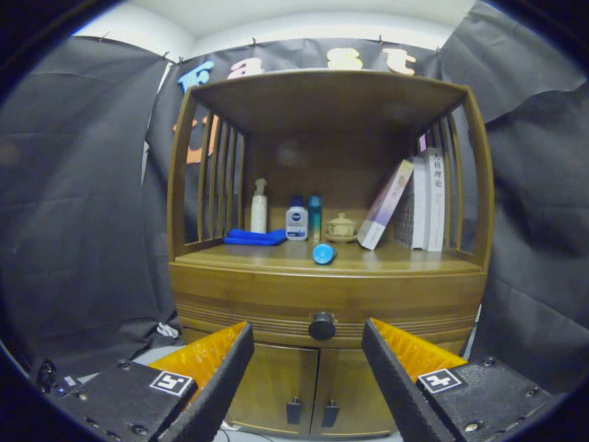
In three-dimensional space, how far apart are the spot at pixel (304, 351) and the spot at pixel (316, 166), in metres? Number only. 0.551
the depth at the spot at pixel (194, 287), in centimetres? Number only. 34.5
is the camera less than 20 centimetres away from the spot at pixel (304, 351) No
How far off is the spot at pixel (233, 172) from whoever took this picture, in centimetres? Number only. 60.8
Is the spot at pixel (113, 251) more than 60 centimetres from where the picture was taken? Yes
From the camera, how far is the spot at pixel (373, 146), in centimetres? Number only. 62.7
